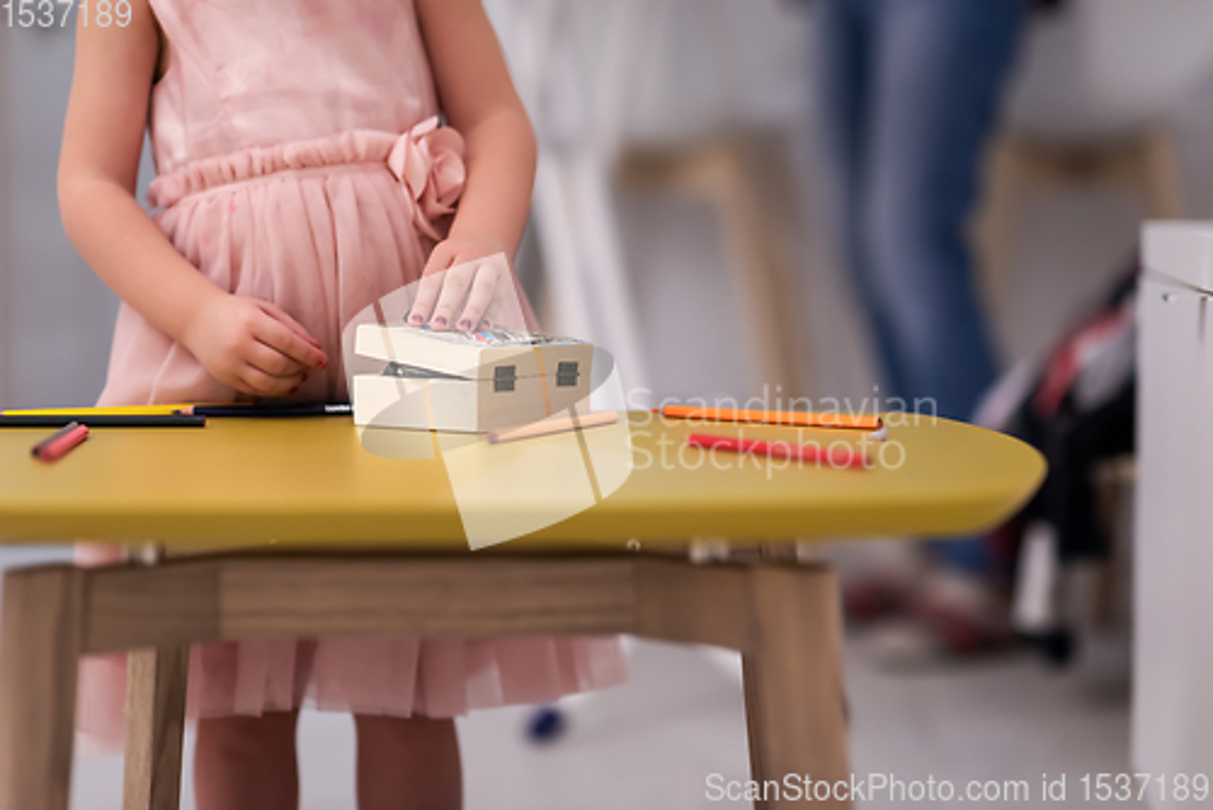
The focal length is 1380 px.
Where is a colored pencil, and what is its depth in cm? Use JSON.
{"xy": [772, 415], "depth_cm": 105.0}
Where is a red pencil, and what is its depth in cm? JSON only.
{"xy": [782, 449], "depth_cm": 92.1}
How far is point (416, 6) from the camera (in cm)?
136.1
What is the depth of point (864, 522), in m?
0.802
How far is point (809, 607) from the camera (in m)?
0.858
